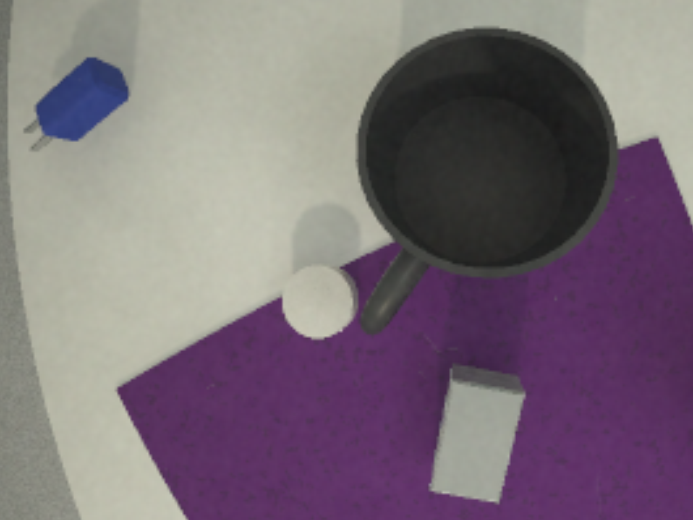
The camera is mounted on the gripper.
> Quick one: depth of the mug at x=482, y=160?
I'd estimate 242 millimeters.
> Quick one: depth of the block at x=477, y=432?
I'd estimate 216 millimeters.
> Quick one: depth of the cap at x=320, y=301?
I'd estimate 248 millimeters.
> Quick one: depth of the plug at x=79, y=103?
I'd estimate 258 millimeters.
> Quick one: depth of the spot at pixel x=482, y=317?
I'd estimate 247 millimeters.
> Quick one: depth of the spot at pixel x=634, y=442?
I'd estimate 232 millimeters.
